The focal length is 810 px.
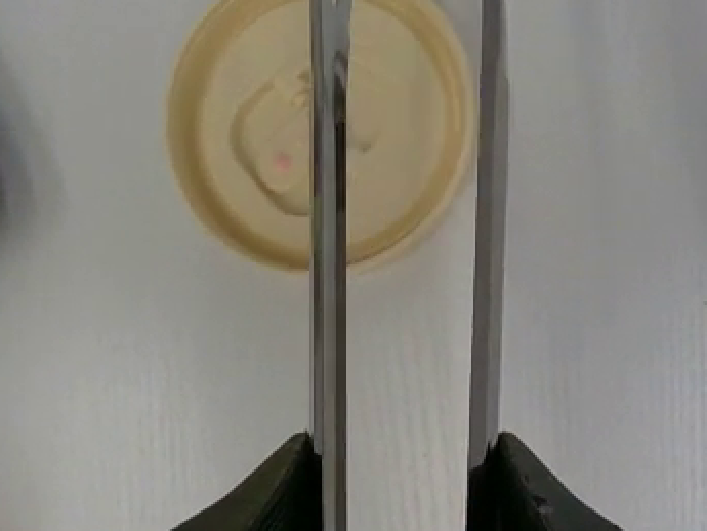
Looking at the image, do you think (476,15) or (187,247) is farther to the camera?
(187,247)

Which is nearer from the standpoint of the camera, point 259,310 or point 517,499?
point 517,499

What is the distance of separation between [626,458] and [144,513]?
191 millimetres

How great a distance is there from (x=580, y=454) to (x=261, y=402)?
12.4 cm

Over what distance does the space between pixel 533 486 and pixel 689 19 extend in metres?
0.229

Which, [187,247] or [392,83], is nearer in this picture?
[392,83]

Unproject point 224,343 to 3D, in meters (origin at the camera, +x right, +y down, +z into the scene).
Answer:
(-0.050, 0.031, 0.319)

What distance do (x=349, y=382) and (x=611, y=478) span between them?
0.104 meters

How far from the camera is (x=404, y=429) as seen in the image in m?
0.300

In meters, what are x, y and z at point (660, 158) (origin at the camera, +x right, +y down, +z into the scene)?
(0.110, -0.038, 0.282)

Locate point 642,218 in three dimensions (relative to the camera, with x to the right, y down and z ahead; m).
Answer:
(0.104, -0.017, 0.283)

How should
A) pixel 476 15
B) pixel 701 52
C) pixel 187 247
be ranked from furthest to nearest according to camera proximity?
pixel 187 247 > pixel 476 15 > pixel 701 52

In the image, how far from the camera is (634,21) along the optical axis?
28.7 centimetres

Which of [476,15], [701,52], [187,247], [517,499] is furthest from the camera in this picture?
[187,247]

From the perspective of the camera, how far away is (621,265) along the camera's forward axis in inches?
11.17

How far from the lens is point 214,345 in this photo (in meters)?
0.320

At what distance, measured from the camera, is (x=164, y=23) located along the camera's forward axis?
331 millimetres

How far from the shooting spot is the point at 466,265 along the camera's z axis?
29.7 centimetres

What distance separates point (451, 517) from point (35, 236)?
0.203 meters

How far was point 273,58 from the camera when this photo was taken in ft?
1.026

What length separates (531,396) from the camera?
28.9 centimetres

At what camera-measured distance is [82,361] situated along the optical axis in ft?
1.094

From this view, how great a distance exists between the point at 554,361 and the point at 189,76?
17.3cm
